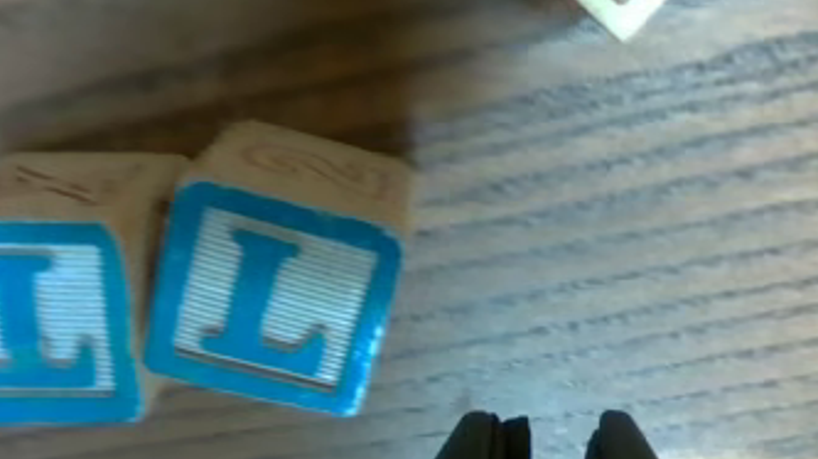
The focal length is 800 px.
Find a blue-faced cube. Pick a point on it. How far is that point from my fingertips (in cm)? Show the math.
Where the fingertips would meet: at (523, 456), depth ~ 9.5 cm
Blue-faced cube: at (18, 261), depth ~ 10.1 cm
Ahead = object depth - fingertip depth = 10.1 - 9.5 = 0.6 cm
Right of the fingertips ~ -6.5 cm
Down from the fingertips ~ -2.2 cm
Total distance = sqrt(ahead**2 + right**2 + down**2) = sqrt(0.6**2 + (-6.5)**2 + (-2.2)**2) = 6.9 cm
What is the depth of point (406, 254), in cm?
14.0
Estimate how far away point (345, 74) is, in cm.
12.8
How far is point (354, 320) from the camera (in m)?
0.109
